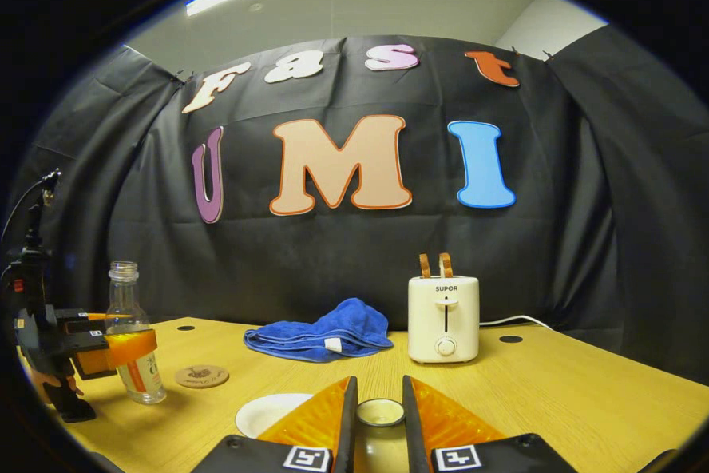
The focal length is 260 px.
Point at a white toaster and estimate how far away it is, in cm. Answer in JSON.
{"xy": [441, 296], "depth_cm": 44.1}
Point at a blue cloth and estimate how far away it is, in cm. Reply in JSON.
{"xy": [288, 339], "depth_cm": 53.0}
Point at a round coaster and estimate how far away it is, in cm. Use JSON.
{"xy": [203, 375], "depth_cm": 30.1}
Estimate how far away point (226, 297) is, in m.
0.700
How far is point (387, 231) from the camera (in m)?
0.674
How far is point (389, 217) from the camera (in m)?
0.671
